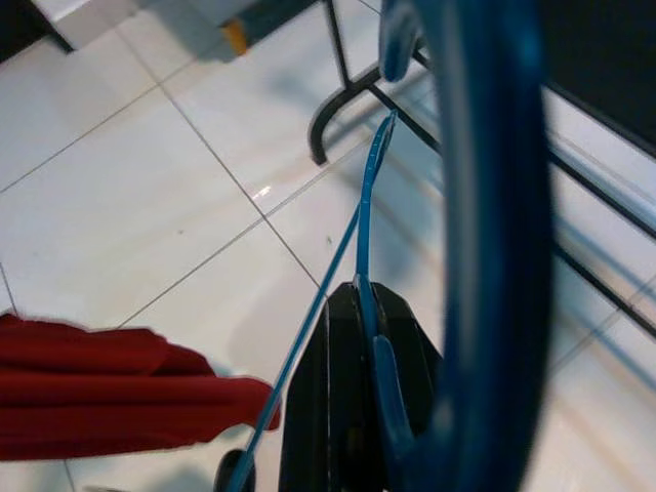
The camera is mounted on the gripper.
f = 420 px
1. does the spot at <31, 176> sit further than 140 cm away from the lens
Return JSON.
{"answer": false}
